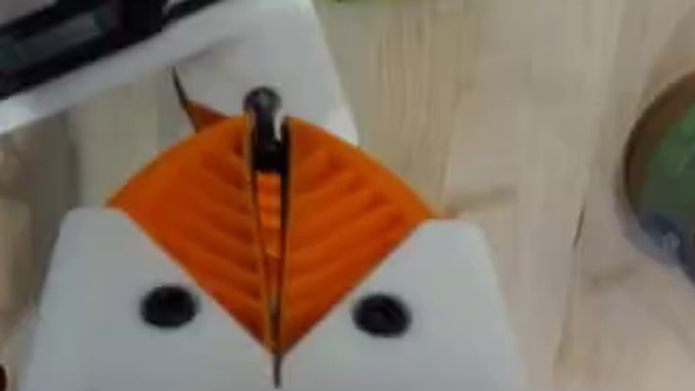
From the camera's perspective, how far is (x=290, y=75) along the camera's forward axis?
20.7cm

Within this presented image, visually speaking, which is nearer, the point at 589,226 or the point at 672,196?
the point at 672,196

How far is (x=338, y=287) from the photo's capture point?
149 mm

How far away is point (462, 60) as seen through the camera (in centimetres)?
42.1

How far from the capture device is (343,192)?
17.3 cm

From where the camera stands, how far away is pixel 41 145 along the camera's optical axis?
0.377 meters

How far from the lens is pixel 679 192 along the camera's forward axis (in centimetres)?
42.8

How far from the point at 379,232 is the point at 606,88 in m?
0.330

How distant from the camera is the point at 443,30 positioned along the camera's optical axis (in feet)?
1.344

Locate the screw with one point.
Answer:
(266, 147)

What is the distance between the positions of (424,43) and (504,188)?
0.106 metres

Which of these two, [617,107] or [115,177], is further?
[617,107]

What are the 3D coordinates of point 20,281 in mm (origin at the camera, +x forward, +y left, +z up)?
(409, 176, -47)

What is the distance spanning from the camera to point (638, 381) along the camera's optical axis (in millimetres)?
569

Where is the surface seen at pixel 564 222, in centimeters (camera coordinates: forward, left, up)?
(48.9, -12.9, -1.5)

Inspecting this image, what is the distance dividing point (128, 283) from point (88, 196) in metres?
0.268

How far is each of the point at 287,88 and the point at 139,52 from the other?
46 mm

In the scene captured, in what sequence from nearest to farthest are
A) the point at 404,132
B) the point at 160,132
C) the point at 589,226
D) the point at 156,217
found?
the point at 156,217, the point at 160,132, the point at 404,132, the point at 589,226
